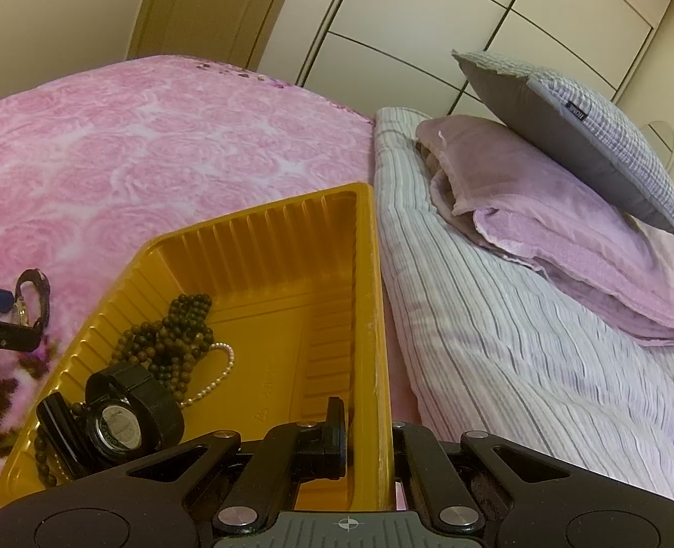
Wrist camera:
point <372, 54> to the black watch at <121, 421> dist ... 226.5 centimeters.
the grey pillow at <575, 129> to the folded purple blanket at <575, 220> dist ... 11.8 centimeters.
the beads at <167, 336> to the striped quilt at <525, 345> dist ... 28.3 centimeters.
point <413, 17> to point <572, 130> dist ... 190.6 centimeters.
